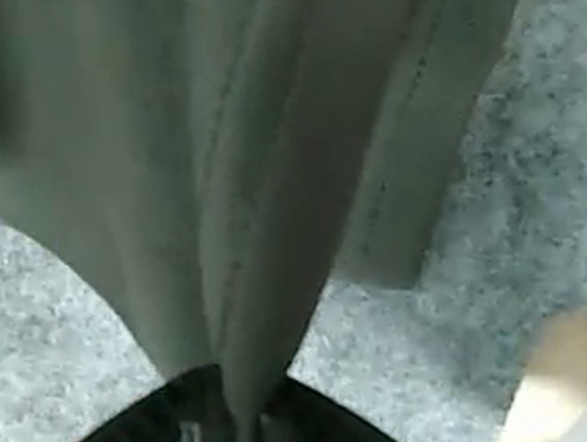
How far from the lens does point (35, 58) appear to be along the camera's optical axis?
0.16m

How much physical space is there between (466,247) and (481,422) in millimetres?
42

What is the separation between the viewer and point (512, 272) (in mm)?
190

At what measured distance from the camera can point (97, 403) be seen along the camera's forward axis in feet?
0.64

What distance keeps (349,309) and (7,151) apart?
0.07 m

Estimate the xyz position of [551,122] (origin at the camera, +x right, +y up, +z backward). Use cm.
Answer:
(4.9, 1.9, -17.8)

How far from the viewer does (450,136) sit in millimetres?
177

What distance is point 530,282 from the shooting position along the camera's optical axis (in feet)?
0.63

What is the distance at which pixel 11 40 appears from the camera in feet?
0.53

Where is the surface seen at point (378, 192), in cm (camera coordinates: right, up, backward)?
(1.6, 0.6, -17.9)

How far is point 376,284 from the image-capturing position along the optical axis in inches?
7.42

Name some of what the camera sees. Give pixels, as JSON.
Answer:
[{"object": "olive shirt", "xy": [157, 27]}]

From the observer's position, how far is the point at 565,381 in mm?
208

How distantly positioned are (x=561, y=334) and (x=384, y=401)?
0.04 meters

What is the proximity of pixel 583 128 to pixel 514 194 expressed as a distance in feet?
0.06
